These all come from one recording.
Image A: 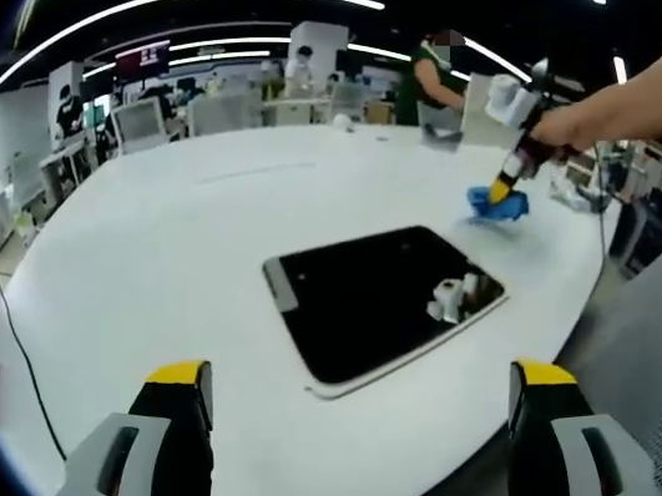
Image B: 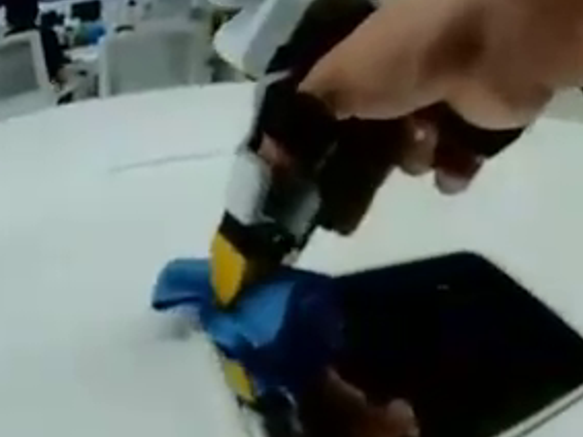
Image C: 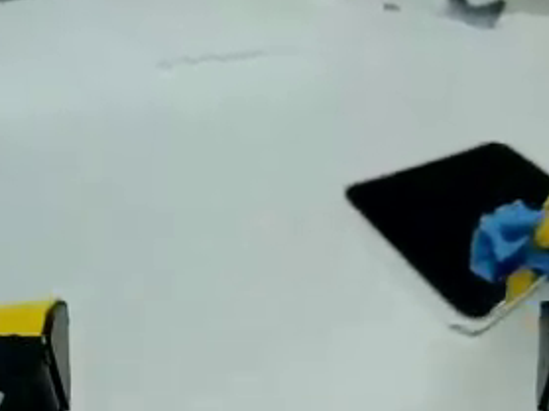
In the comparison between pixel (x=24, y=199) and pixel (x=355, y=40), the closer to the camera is pixel (x=24, y=199).
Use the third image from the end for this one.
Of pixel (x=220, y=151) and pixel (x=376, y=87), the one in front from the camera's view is pixel (x=220, y=151).
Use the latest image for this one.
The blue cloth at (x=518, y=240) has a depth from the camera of 27cm.
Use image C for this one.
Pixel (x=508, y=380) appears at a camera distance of 21cm.
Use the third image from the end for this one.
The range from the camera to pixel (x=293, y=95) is 304cm.
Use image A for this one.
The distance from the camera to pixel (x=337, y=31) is 417cm.
